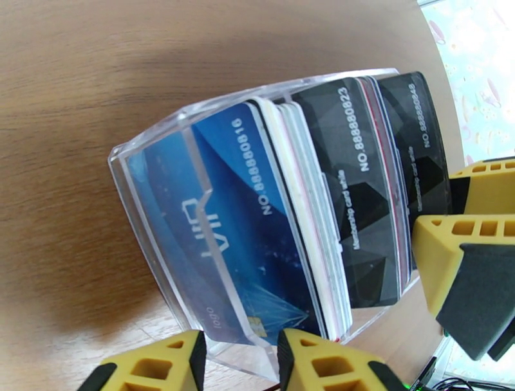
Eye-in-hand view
Would packing the black VIP credit card near [410, 109] away shrink the tally of items right of the gripper in the camera's view?
yes
With y measured upward from the image's bottom edge, which of the blue card near [245, 215] or the black VIP credit card near [410, 109] comes first when sorting by y descending?
the black VIP credit card
If I poke the left side of the blue card near [245, 215], as seen in the image, does it move closer to the black VIP credit card near [410, 109]?
yes
Suppose the image is mirrored top-to-bottom; is the blue card near [245, 215] then positioned higher in it than the black VIP credit card near [410, 109]?
yes
